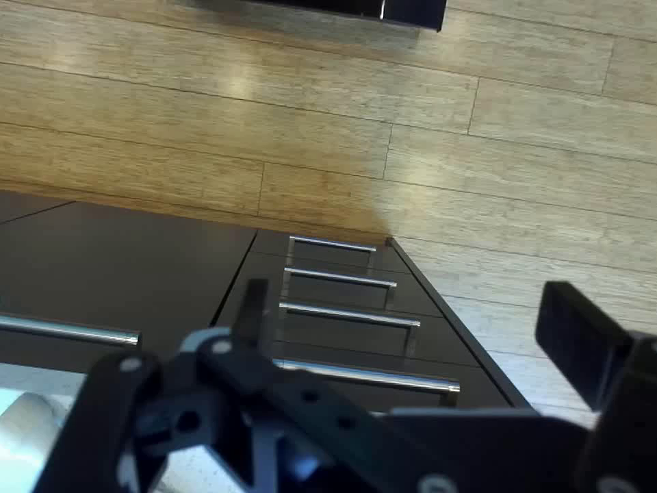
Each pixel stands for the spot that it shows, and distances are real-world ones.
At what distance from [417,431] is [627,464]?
0.03 metres

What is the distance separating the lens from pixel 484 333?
1350mm

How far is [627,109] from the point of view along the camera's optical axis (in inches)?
48.38

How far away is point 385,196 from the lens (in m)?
1.26

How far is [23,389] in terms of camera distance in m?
0.42

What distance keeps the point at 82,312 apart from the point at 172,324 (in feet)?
0.32

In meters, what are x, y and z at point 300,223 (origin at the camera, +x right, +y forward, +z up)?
(-0.073, 1.265, 0.058)

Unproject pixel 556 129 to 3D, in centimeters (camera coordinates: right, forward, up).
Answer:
(54.8, 123.4, 28.1)

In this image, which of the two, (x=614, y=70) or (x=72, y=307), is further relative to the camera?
(x=614, y=70)

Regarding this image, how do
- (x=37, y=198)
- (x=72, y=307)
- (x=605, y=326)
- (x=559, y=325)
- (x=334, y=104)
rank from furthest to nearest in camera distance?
(x=334, y=104) → (x=37, y=198) → (x=72, y=307) → (x=559, y=325) → (x=605, y=326)

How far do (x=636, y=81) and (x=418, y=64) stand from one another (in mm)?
515

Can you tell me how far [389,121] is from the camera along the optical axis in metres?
1.22

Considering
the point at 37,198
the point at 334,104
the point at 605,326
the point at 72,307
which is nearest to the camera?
the point at 605,326

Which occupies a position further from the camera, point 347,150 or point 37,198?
point 347,150

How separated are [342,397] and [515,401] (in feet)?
1.61

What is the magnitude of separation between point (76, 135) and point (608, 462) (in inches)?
51.88

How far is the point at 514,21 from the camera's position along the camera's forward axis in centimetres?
117.9

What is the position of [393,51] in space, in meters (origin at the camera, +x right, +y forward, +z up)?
(0.151, 1.181, 0.456)

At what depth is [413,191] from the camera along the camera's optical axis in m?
1.26

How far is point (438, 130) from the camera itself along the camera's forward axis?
4.019 feet

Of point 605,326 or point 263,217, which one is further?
point 263,217

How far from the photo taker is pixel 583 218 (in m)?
1.29

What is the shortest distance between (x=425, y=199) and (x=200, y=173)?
55.9 cm
